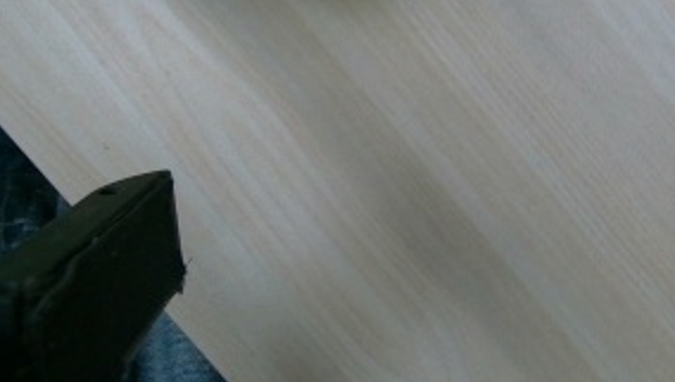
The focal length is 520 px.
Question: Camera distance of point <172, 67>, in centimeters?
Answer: About 18.6 centimetres from the camera.

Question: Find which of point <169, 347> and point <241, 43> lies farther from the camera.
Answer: Looks like point <169, 347>.

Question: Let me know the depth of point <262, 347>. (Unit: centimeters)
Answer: Point <262, 347> sits about 19.9 centimetres away.

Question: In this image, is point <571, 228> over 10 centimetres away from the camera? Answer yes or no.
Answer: Yes

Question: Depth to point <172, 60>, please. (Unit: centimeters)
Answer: I'd say 18.6 centimetres.

